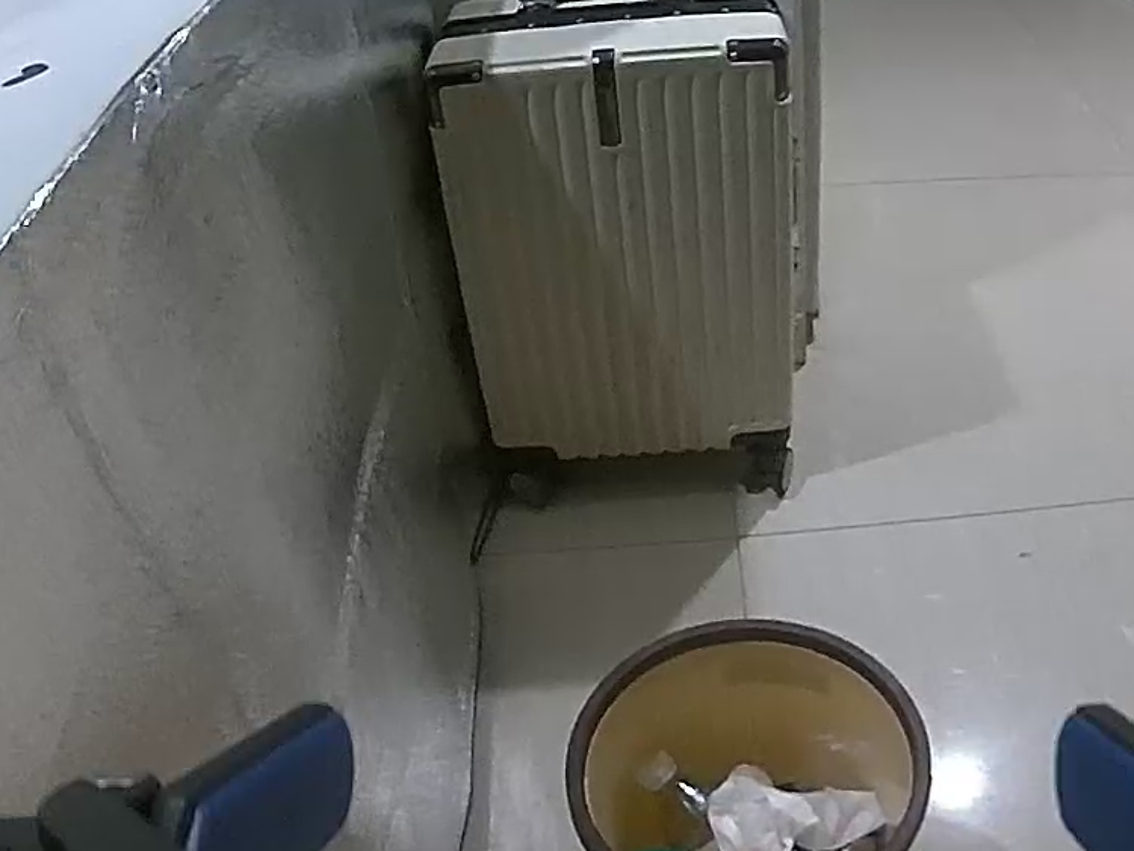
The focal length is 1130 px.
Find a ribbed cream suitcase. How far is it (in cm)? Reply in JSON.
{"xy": [617, 150], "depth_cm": 103.2}
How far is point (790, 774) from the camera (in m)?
0.91
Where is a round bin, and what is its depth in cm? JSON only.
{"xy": [794, 702], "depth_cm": 86.1}
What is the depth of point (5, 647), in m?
0.33
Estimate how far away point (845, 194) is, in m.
1.84
